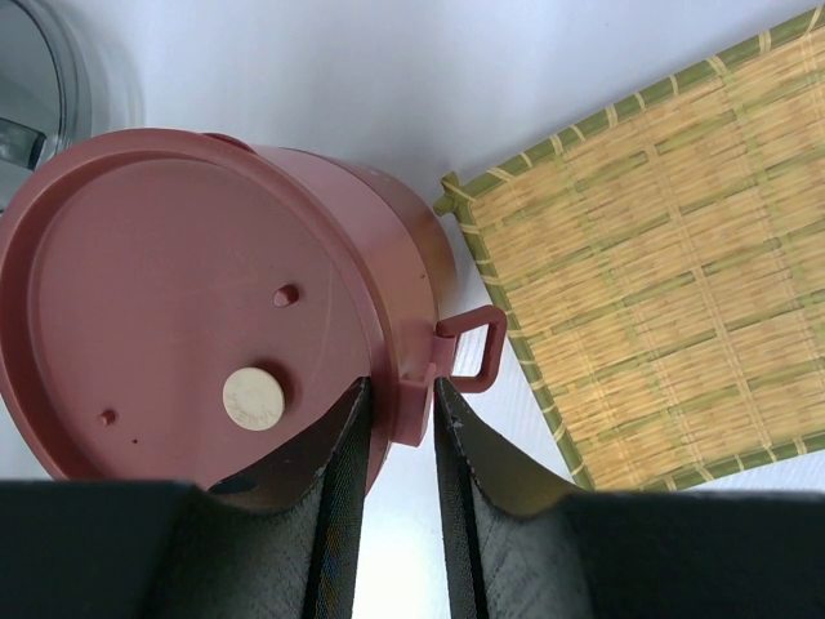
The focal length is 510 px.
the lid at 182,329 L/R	Left
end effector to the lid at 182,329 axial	0.023 meters
